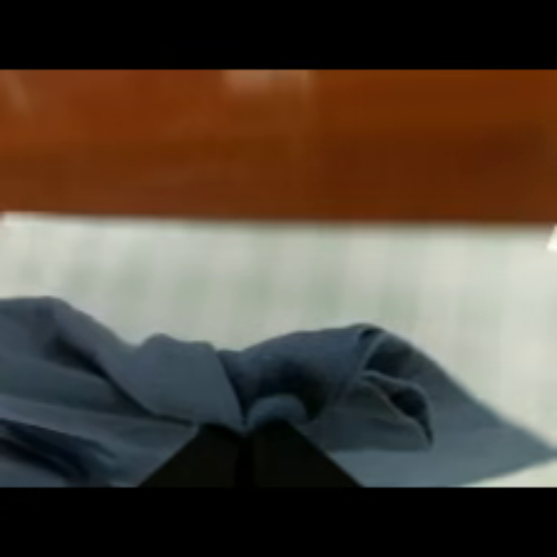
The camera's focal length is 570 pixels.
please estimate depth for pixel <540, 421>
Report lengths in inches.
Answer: ~19.8 inches
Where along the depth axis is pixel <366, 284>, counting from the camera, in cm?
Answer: ~59.1 centimeters
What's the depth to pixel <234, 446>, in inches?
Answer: ~6.2 inches
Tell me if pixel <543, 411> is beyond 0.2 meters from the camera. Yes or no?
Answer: Yes
